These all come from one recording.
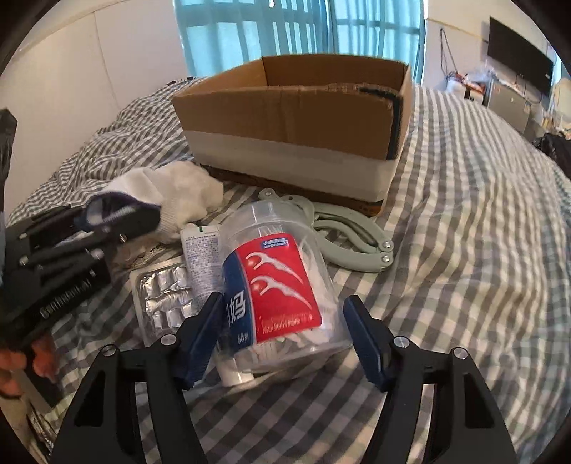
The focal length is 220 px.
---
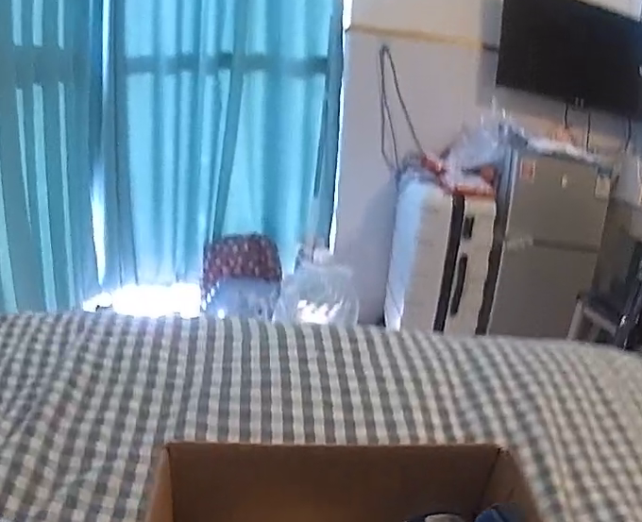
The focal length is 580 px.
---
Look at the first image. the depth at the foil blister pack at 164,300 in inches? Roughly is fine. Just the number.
5
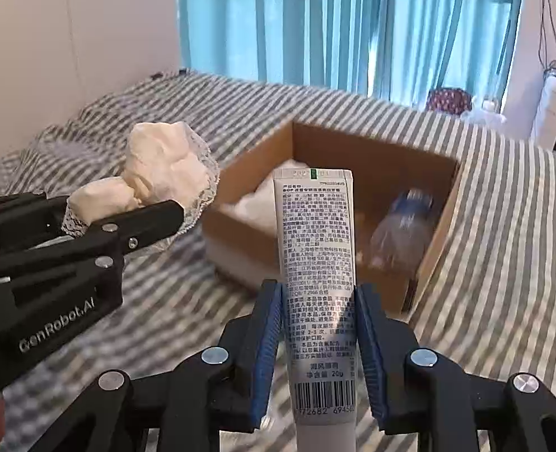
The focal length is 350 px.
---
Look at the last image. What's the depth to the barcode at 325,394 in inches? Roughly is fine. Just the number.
4
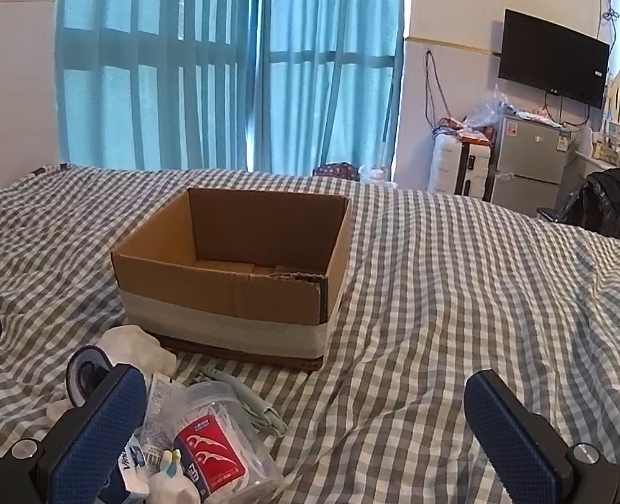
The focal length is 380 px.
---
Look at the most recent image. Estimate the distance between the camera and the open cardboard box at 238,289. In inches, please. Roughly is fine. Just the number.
13
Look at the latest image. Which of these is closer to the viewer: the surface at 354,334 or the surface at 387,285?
surface at 354,334
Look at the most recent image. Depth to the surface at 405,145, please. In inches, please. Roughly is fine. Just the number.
88
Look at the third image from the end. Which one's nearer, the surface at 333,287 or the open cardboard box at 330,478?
open cardboard box at 330,478
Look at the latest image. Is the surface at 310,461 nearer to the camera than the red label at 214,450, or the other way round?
red label at 214,450
